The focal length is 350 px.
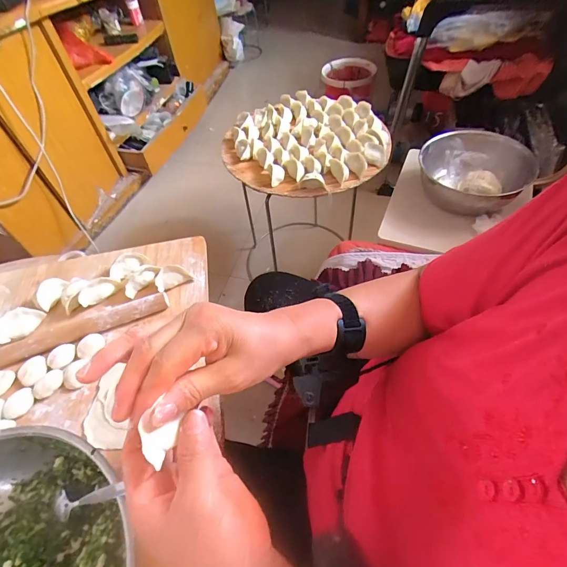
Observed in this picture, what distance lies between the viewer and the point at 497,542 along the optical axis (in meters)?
0.19

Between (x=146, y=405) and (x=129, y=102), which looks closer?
(x=146, y=405)

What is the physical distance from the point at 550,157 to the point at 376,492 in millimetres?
1308

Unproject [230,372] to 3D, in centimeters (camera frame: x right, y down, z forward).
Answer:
(-3.7, 6.1, 24.1)

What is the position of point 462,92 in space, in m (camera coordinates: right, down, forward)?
(0.570, -0.608, 1.112)

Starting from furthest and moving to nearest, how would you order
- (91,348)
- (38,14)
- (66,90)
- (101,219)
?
1. (101,219)
2. (66,90)
3. (38,14)
4. (91,348)

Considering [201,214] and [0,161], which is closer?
[0,161]

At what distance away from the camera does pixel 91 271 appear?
1.993 ft

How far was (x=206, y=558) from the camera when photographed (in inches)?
7.93

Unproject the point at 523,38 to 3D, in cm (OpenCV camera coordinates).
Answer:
(73.0, -74.8, 106.2)

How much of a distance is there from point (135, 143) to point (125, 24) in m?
0.55

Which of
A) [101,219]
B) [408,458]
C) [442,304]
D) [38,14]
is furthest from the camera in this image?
[101,219]

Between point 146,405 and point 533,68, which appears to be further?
point 533,68

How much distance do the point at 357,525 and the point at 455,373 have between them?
166 mm

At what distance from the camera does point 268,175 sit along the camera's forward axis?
2.645 ft

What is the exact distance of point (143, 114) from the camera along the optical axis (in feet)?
4.97

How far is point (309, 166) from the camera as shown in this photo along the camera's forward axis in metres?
0.82

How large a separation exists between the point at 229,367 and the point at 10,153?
1196 mm

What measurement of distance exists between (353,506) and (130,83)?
64.64 inches

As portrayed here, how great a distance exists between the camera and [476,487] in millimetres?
218

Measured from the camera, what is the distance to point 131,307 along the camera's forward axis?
51.8 cm

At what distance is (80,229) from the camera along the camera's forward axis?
129.4cm

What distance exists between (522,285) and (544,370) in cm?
6.2
